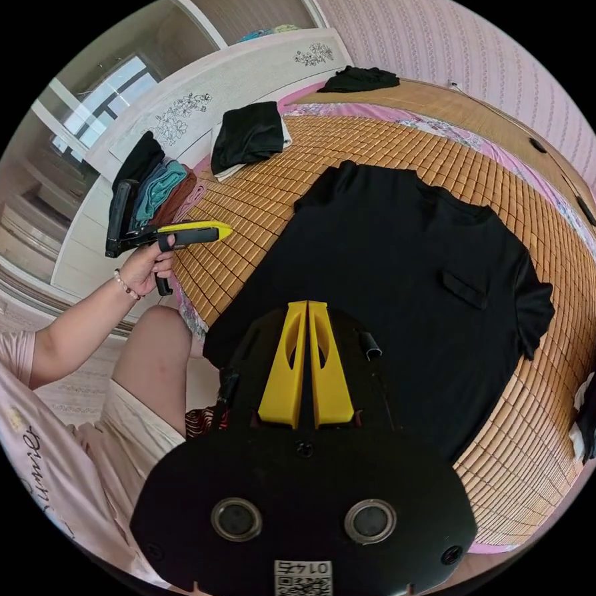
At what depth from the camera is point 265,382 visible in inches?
2.69

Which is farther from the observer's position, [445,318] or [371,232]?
[371,232]

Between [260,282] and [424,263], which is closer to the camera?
[424,263]

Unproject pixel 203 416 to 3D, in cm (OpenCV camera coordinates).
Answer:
(-20.7, 25.3, 32.8)

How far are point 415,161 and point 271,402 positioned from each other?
1.704ft

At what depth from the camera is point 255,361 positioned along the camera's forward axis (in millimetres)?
77

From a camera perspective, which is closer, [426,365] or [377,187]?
[426,365]

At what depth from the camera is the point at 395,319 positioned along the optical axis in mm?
236

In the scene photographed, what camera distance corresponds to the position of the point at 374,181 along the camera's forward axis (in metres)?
0.321

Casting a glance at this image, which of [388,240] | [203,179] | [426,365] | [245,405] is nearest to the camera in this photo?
[245,405]

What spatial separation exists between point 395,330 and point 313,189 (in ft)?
1.067

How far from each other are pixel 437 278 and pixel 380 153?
1.141 ft

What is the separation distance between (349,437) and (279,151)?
2.007 feet

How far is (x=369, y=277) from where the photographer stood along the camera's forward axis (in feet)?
0.878

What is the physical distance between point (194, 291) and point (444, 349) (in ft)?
1.568

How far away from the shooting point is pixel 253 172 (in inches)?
19.06

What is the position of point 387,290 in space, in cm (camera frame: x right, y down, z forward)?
(12.9, -1.2, 25.2)

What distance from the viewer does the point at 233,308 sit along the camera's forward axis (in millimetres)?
331

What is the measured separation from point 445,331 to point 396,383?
3.84 inches

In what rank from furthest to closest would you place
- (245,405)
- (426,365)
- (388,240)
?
(388,240) → (426,365) → (245,405)

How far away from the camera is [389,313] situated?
0.791 ft

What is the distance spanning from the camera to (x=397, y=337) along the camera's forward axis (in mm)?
227

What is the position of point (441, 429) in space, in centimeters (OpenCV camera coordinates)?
(18.4, 16.9, 15.9)
